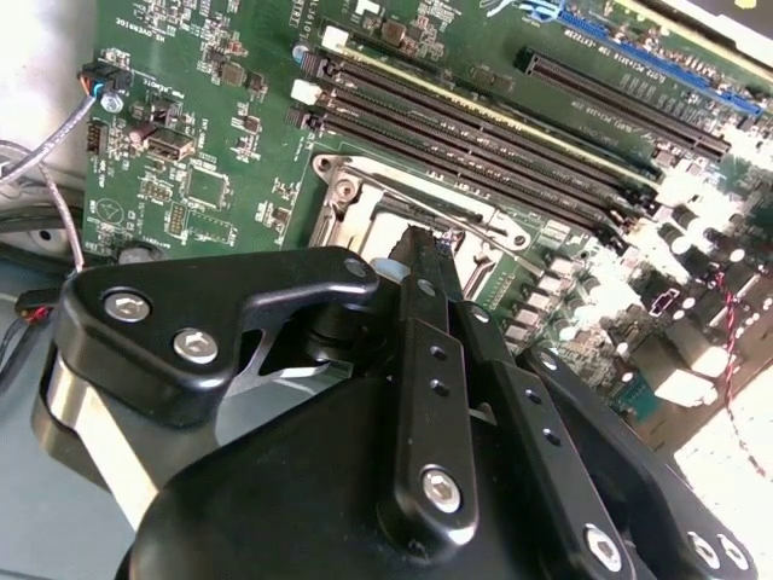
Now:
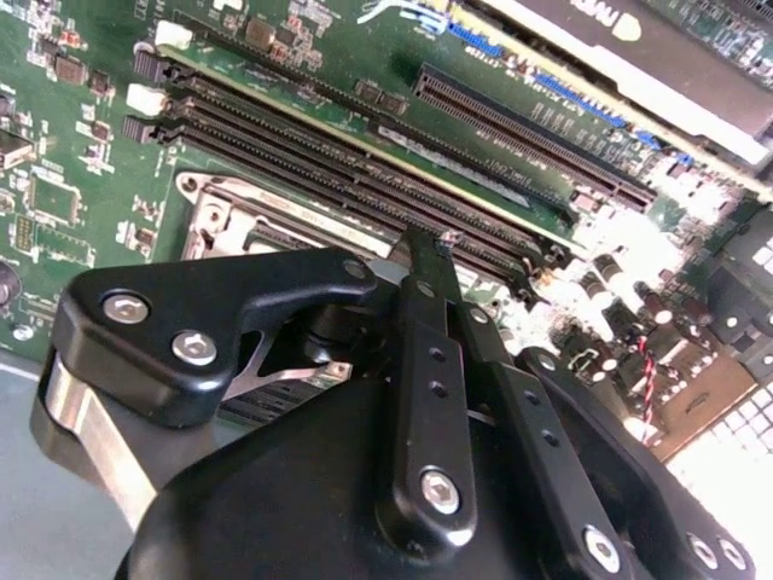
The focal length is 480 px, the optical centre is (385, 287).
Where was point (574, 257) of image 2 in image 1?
[660, 205]
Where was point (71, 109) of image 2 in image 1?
[229, 107]
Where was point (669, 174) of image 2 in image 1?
[739, 128]
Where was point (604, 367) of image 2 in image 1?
[684, 306]
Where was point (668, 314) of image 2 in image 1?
[741, 253]
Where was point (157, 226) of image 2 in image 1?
[292, 204]
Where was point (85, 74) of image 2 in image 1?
[243, 76]
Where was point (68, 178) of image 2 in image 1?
[219, 167]
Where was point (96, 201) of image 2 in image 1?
[241, 185]
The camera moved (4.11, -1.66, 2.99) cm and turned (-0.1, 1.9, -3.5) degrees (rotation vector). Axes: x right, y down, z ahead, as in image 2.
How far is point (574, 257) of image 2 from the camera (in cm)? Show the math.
Same point in image 1: (660, 205)
Lens distortion: small
Without the rotation = (660, 205) rotated by (0.1, -1.9, 3.5) degrees = (644, 222)
Shift in x = 644 - 574 = 70 px
Pixels from centre = 644 - 385 = 259 px
Depth = (focal length * move right - pixels from centre * move ahead) / shift = (480 * 4.11 - 259 * 2.99) / 70 = (1972.8 - 774.41) / 70 = 1198.39 / 70 = 17.1 cm
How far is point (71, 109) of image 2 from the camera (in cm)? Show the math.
Same point in image 1: (229, 107)
Lens distortion: small
Without the rotation = (229, 107) rotated by (0.1, -1.9, 3.5) degrees = (223, 94)
Shift in x = 223 - 71 = 152 px
Pixels from centre = 223 - 385 = -162 px
Depth = (focal length * move right - pixels from centre * move ahead) / shift = (480 * 4.11 - (-162) * 2.99) / 152 = (1972.8 - (-484.38)) / 152 = 2457.18 / 152 = 16.2 cm
